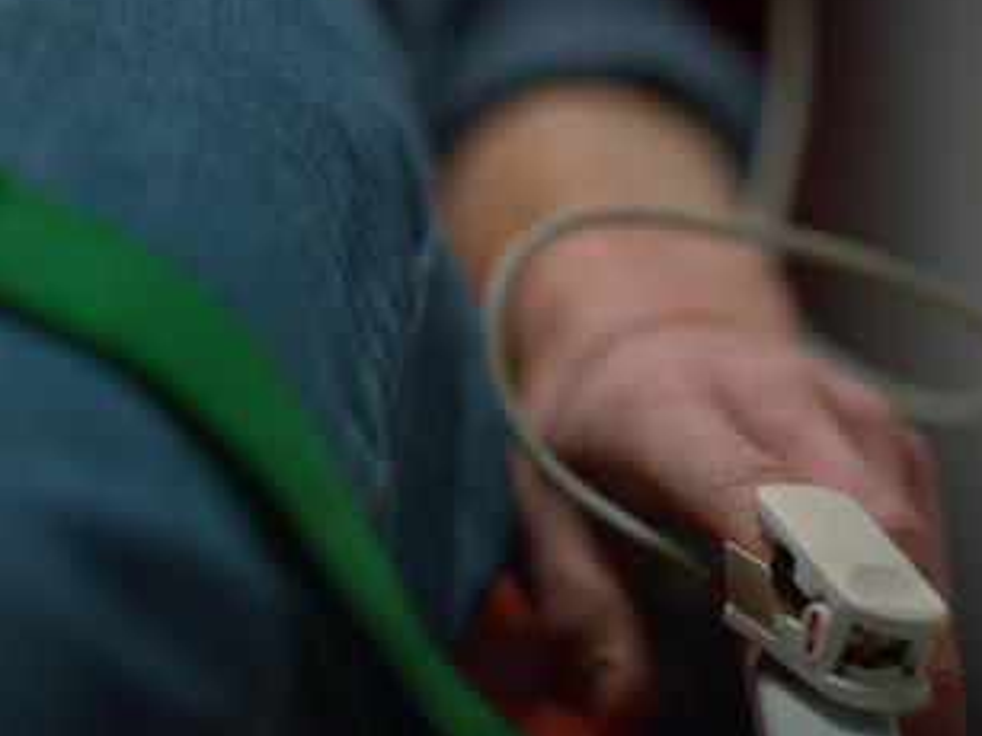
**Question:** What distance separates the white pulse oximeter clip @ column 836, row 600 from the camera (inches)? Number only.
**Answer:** 14.6

